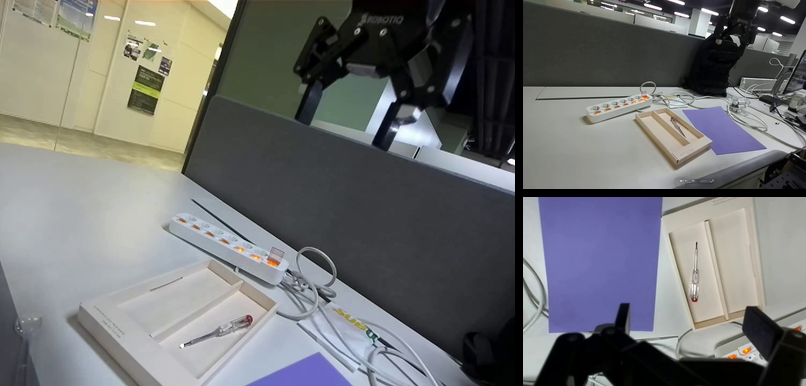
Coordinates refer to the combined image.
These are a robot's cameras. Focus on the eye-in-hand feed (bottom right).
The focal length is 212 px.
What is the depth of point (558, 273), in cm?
49.6
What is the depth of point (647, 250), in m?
0.48
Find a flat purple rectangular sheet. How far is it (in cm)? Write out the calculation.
Position in the image: (601, 258)
Edges: (544, 260), (658, 260)
Span in the image = 658 - 544 = 114 px
Real span ≈ 25.9 cm
Distance from the camera = focal length · real span / span in the image = 212 · 25.9 / 114 = 48.2 cm
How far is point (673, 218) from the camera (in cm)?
43.4
